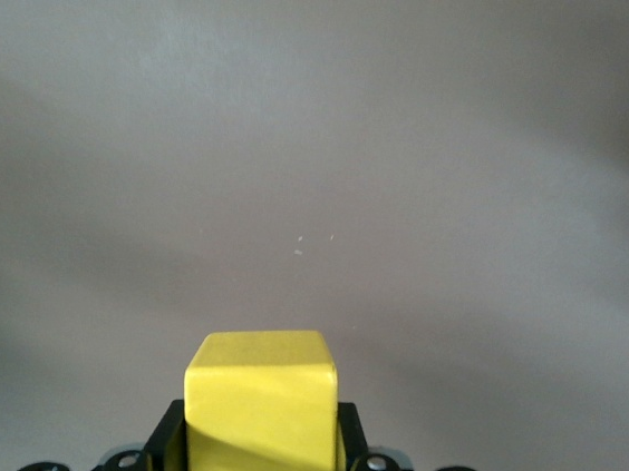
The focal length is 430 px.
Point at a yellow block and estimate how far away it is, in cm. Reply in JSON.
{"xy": [261, 389], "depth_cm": 13.7}
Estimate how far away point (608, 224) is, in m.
0.342
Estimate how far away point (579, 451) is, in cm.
37.9
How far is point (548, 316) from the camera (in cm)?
36.1
